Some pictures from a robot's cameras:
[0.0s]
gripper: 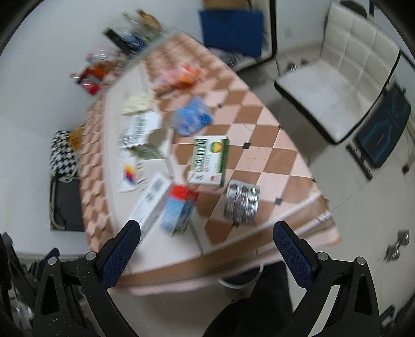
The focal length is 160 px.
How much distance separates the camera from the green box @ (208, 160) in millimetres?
Somewhere near 294 millimetres.

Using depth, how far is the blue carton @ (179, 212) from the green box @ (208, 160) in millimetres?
107 millimetres or so.

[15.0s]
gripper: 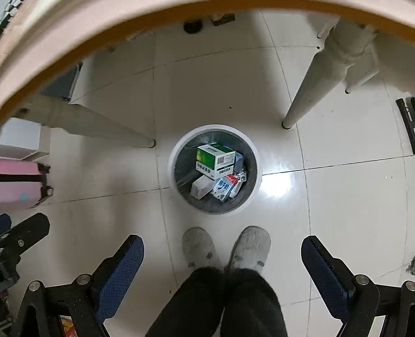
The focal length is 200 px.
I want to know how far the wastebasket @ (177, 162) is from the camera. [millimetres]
It's 553 millimetres away.

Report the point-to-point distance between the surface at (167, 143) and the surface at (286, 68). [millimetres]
I'd say 625 millimetres.

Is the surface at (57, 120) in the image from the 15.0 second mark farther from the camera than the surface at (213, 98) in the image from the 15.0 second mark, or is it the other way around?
The surface at (213, 98) in the image from the 15.0 second mark, it's more distant.

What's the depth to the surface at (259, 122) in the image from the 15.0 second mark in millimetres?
Roughly 763 millimetres.

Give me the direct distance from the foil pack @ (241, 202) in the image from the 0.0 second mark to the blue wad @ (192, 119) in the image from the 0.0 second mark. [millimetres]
Estimated: 197 millimetres.

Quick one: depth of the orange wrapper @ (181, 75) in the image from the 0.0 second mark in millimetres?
Roughly 356 millimetres from the viewpoint.

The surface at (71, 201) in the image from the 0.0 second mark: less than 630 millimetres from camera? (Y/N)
N.

